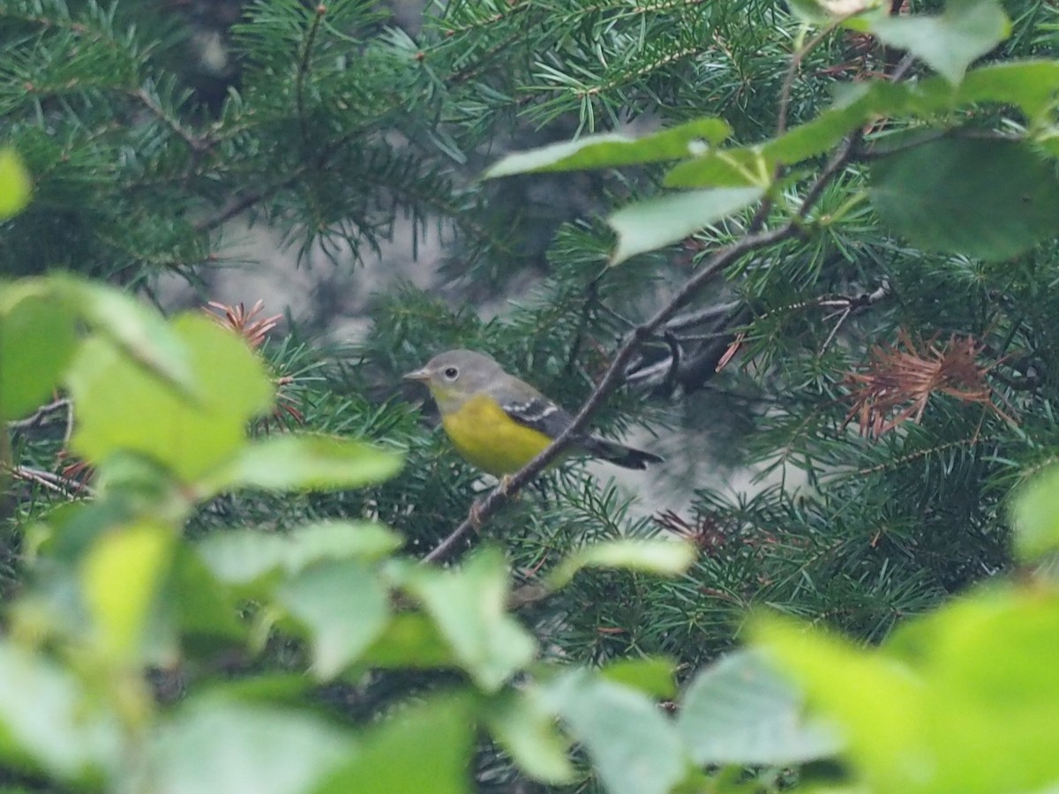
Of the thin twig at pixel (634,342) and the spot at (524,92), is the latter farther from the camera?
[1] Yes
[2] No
1
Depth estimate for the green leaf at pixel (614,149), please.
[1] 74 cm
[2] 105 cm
1
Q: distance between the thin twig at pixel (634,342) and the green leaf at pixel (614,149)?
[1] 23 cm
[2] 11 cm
2
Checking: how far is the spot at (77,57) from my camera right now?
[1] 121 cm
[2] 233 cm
1
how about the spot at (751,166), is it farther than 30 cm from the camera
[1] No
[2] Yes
2
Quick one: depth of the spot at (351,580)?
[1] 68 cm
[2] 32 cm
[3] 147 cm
1
